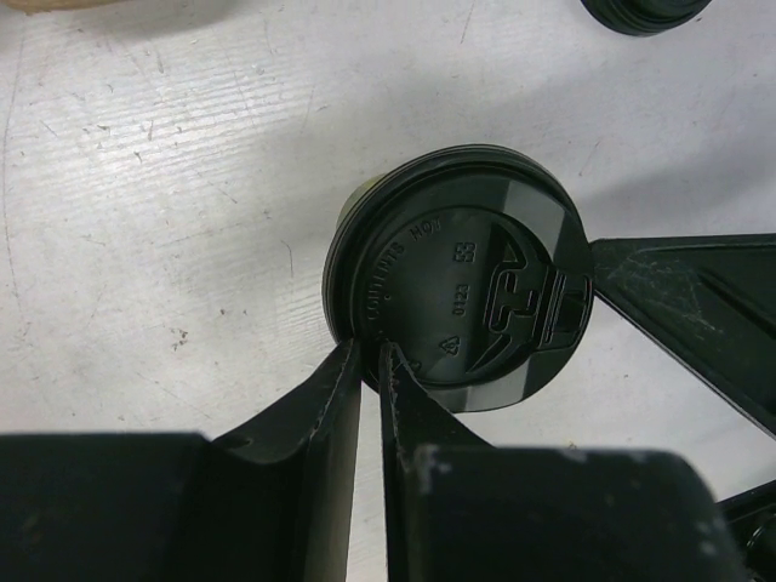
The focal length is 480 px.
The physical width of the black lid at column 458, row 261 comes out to 8.7cm.
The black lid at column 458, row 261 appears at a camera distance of 14.8cm.
